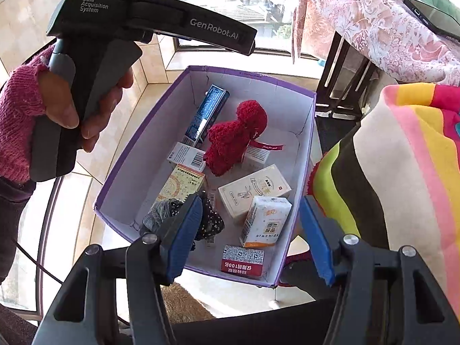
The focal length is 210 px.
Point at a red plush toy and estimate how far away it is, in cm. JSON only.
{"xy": [230, 138], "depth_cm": 31.8}
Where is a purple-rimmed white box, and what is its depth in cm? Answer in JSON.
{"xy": [141, 170], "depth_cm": 29.6}
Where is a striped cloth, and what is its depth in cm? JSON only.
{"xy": [427, 169], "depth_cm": 12.1}
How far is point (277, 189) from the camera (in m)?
0.299
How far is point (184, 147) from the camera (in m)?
0.341
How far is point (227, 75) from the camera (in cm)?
36.4
